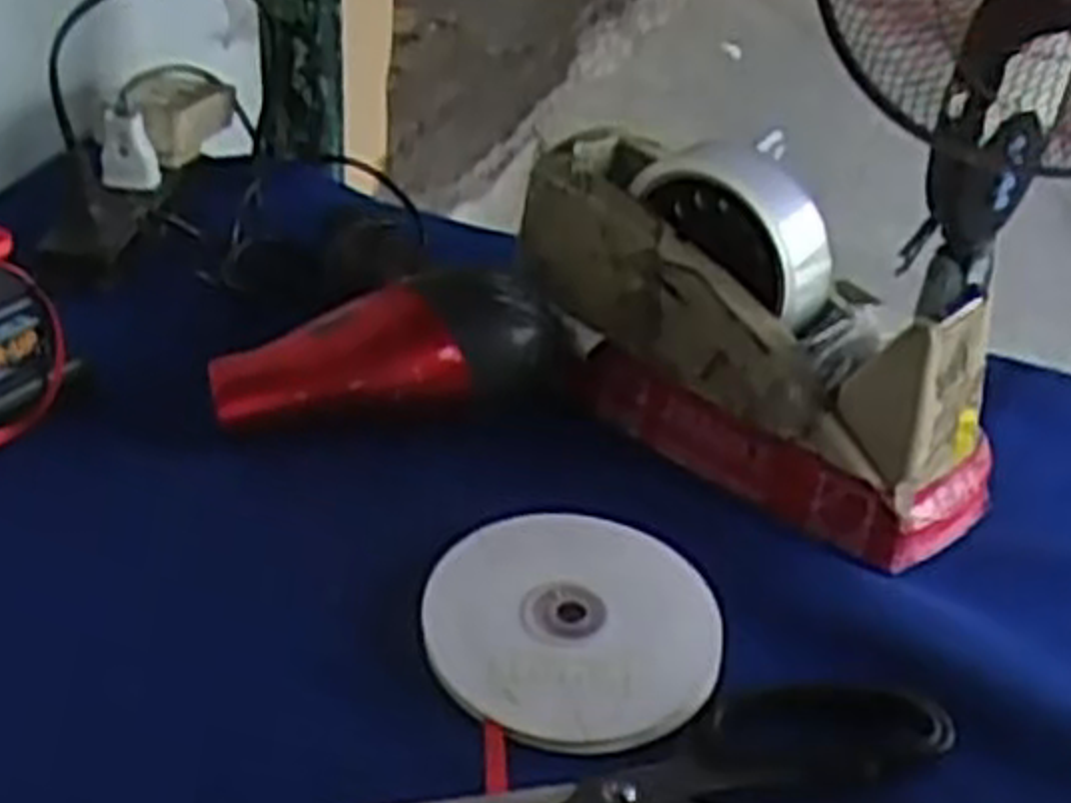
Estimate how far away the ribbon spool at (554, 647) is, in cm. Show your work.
Endpoints: (420, 633), (725, 633)
True size ~ 11.3 cm
Apparent size = 725 - 420 = 305 px
Focal length ~ 1390 px
Distance = focal length * true size / apparent size = 1390 * 11.3 / 305 = 51.5 cm
